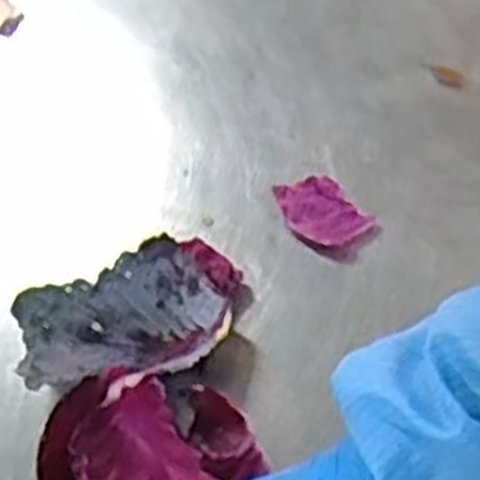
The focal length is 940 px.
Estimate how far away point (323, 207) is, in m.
0.69
